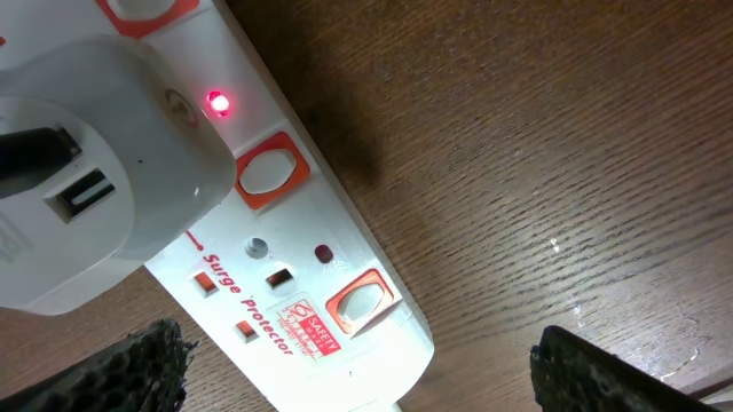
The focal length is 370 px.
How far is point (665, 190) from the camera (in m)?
0.145
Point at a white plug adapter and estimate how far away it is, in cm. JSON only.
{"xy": [93, 182], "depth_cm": 7.4}
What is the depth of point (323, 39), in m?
0.121
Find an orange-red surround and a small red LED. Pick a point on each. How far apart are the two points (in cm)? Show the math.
Orange-red surround: pixel (296, 166), depth ≈ 11.3 cm
Small red LED: pixel (215, 103), depth ≈ 10.3 cm
Offset across the image ≈ 2.7 cm
Depth offset = 11.3 - 10.3 = 1.0 cm
Distance = sqrt(offset across the image^2 + depth offset^2) = sqrt(2.7^2 + 1.0^2) = 2.9 cm
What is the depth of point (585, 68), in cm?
12.8
